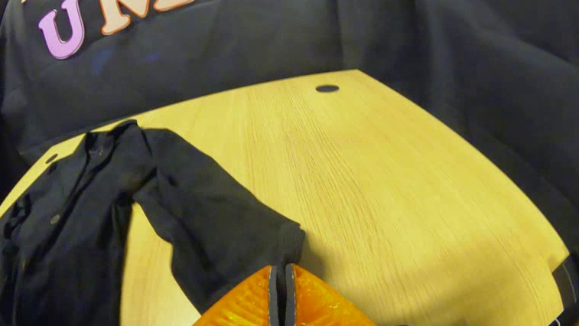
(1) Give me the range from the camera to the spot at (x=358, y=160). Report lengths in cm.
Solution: The spot at (x=358, y=160) is at a depth of 32.6cm.
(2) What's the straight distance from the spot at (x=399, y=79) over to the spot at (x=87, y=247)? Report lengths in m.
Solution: The segment joining the spot at (x=399, y=79) and the spot at (x=87, y=247) has a length of 0.931m.
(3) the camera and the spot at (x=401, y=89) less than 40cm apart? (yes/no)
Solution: No.
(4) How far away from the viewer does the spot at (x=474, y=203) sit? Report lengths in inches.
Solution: Relative to the camera, the spot at (x=474, y=203) sits at a depth of 9.1in.
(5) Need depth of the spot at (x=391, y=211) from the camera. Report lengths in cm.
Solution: Seen from the camera, the spot at (x=391, y=211) lies at a depth of 24.2cm.
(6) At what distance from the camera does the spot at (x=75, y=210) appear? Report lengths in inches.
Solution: The spot at (x=75, y=210) appears at a camera distance of 11.0in.
